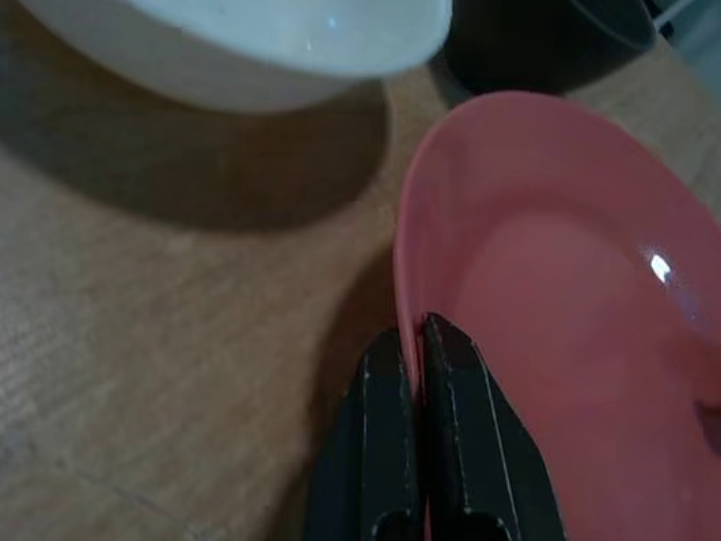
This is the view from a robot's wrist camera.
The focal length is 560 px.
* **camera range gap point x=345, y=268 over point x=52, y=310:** 2 inches
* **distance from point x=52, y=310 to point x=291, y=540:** 3 inches
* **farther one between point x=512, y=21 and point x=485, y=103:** point x=512, y=21
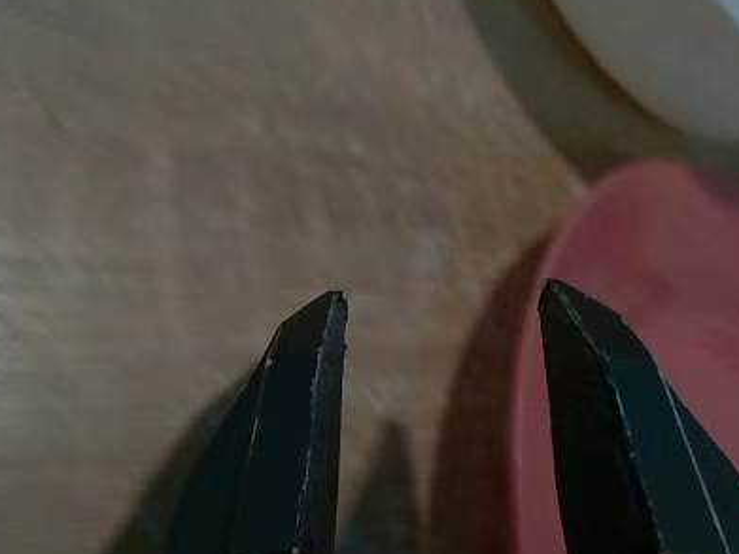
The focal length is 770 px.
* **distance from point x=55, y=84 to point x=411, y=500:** 3 inches
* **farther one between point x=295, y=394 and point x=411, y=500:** point x=411, y=500
